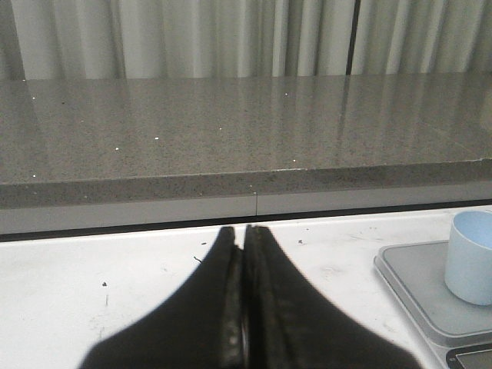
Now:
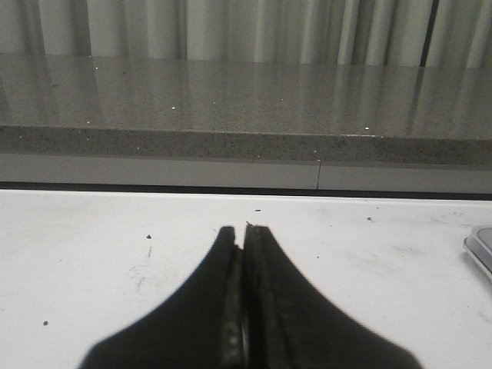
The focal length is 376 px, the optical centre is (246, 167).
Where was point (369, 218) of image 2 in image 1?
[300, 241]
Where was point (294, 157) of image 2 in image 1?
[232, 191]
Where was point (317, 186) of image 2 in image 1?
[256, 212]
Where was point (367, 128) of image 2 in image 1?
[294, 161]
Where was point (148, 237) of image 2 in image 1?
[104, 284]
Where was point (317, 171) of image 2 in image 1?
[254, 199]
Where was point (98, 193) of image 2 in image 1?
[50, 241]
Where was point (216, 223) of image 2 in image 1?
[167, 262]
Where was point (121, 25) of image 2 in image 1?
[54, 48]
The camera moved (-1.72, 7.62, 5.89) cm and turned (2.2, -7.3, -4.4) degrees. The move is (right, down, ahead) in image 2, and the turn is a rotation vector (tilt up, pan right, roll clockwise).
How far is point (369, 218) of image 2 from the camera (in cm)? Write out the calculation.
In image 1: (300, 241)
Lens distortion: small
With the camera's turn undone = (300, 241) rotated by (-2.2, 7.3, 4.4) degrees = (344, 264)
Parallax in y = 264 - 218 = 46 px
Pixels from centre = 264 - 167 = 97 px
Depth = (focal length * move down - pixels from centre * move ahead) / parallax = (376 * 7.62 - 97 * 5.89) / 46 = (2865.12 - 571.33) / 46 = 2293.79 / 46 = 49.9 cm
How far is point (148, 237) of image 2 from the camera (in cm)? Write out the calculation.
In image 1: (104, 284)
Lens distortion: small
With the camera's turn undone = (104, 284) rotated by (-2.2, 7.3, 4.4) degrees = (146, 286)
Parallax in y = 286 - 237 = 49 px
Pixels from centre = 286 - 167 = 119 px
Depth = (focal length * move down - pixels from centre * move ahead) / parallax = (376 * 7.62 - 119 * 5.89) / 49 = (2865.12 - 700.91) / 49 = 2164.21 / 49 = 44.2 cm
